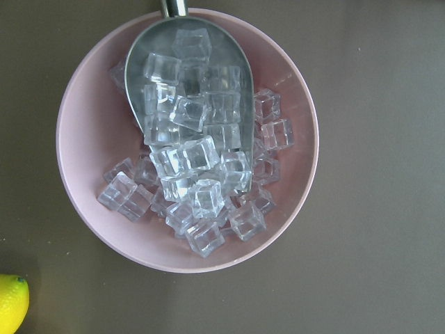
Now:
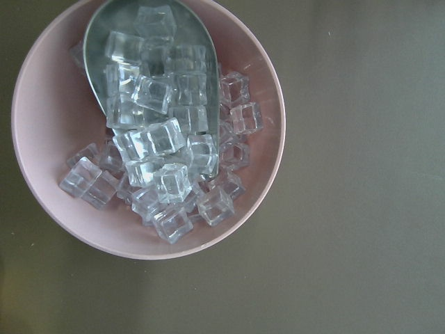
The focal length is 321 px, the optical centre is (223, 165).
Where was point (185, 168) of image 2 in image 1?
[218, 184]
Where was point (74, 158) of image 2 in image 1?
[111, 173]
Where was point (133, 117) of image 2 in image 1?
[169, 134]
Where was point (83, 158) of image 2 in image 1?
[120, 172]
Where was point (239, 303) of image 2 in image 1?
[267, 318]
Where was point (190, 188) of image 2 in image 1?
[223, 203]
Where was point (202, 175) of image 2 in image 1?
[235, 190]
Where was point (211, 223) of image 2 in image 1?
[242, 238]
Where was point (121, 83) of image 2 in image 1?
[158, 102]
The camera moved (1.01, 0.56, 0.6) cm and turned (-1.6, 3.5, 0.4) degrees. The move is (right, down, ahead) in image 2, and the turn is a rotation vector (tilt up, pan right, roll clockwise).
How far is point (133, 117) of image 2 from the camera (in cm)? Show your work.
Match in image 1: (169, 134)
Lens distortion: small
With the camera's turn undone = (169, 134) rotated by (1.6, -3.5, -0.4) degrees = (148, 125)
Disparity in x = 148 − 133 = 15 px
Pixels from centre = 148 − 223 = -75 px
Depth = (focal length × move right − pixels from centre × move ahead) ÷ disparity = (321 × 1.01 − (-75) × 0.6) ÷ 15 = (324.21 − (-45)) ÷ 15 = 369.21 ÷ 15 = 24.6 cm
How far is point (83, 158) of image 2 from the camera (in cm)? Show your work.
Match in image 1: (120, 172)
Lens distortion: small
With the camera's turn undone = (120, 172) rotated by (1.6, -3.5, -0.4) degrees = (98, 164)
Disparity in x = 98 − 83 = 15 px
Pixels from centre = 98 − 223 = -125 px
Depth = (focal length × move right − pixels from centre × move ahead) ÷ disparity = (321 × 1.01 − (-125) × 0.6) ÷ 15 = (324.21 − (-75)) ÷ 15 = 399.21 ÷ 15 = 26.6 cm
